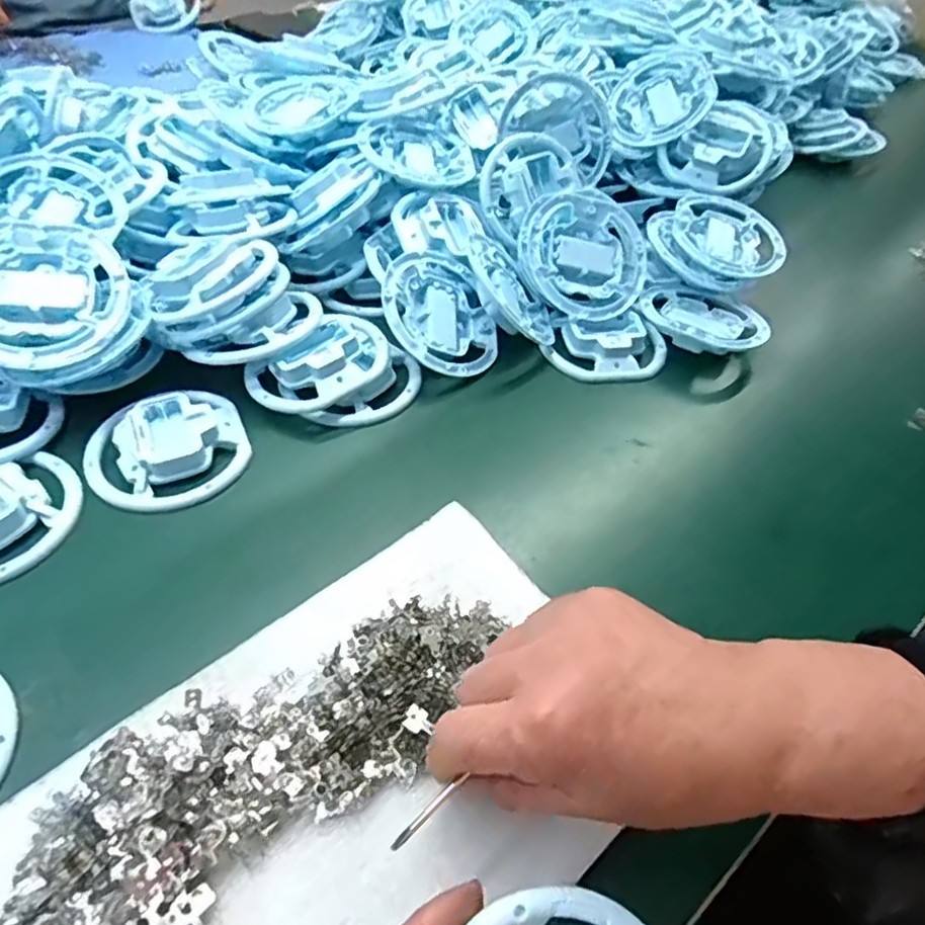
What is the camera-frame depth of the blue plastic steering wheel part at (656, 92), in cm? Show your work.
Edges: (609, 98), (717, 98)
Actual size across the view ≈ 10.4 cm
Apparent size = 717 - 609 = 108 px
Focal length ≈ 650 px
Distance from the camera = focal length × actual size / apparent size = 650 × 10.4 / 108 = 62.6 cm
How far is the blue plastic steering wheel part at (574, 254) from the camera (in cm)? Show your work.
Edges: (582, 187), (582, 320)
Actual size across the view ≈ 10.9 cm
Apparent size = 320 - 187 = 133 px
Distance from the camera = focal length × actual size / apparent size = 650 × 10.9 / 133 = 53.3 cm
